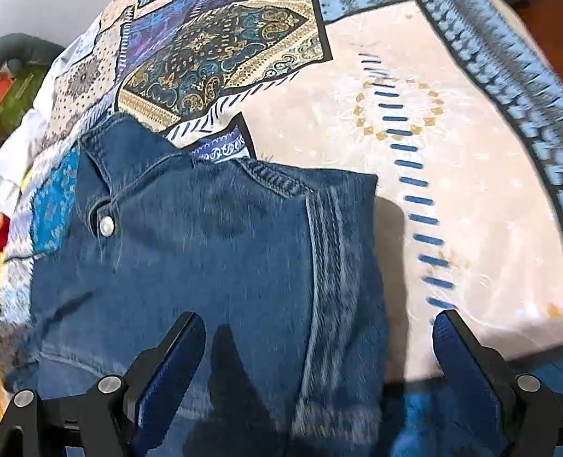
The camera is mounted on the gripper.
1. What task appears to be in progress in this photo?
Folding or handling a denim garment
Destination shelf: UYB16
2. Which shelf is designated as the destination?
The designated destination is shelf UYB16.
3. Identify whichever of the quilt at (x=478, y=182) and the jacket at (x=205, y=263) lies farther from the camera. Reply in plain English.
Between the quilt at (x=478, y=182) and the jacket at (x=205, y=263), the object deeper in the scene is the jacket.
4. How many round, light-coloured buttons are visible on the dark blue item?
There is one round, light-coloured button visible.
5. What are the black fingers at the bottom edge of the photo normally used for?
They are normally used for grasping and holding objects.
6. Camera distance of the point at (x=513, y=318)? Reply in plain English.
The distance from the camera to the point at (x=513, y=318) comes out to 11.5 cm.
